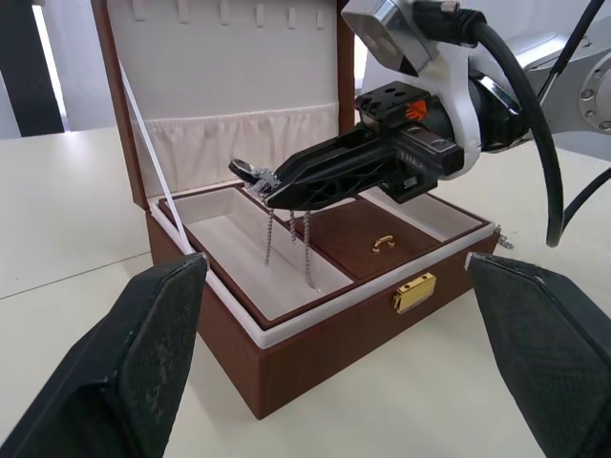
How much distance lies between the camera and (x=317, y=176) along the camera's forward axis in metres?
0.189

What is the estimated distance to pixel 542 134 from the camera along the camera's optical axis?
0.523 feet

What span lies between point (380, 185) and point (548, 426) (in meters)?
0.151

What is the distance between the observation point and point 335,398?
0.223m

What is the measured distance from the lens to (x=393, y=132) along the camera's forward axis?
18.6 centimetres

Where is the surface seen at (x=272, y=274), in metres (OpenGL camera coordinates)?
(-0.022, -0.032, -0.264)

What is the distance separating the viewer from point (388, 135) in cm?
18.9

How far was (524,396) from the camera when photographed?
0.250ft

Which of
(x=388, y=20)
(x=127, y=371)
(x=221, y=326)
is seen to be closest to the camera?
(x=127, y=371)

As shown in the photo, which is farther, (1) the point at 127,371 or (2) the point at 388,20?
(2) the point at 388,20

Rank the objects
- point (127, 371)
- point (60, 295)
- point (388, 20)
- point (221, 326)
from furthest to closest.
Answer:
point (60, 295) > point (221, 326) > point (388, 20) > point (127, 371)

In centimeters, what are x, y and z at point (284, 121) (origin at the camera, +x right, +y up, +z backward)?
(-2.0, 10.5, -37.5)

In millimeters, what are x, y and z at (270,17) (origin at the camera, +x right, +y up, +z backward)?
(-30, 188, -335)

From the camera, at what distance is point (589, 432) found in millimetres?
61

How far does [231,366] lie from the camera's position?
21.9cm

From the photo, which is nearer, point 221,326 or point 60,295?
point 221,326

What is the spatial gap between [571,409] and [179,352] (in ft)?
0.243

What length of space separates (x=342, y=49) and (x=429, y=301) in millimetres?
269

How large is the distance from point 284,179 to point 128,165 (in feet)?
0.537

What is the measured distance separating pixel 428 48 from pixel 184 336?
0.501ft

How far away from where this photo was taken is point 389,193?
0.219 metres

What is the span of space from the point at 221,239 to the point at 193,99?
119 millimetres

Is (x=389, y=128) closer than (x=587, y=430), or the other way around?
(x=587, y=430)
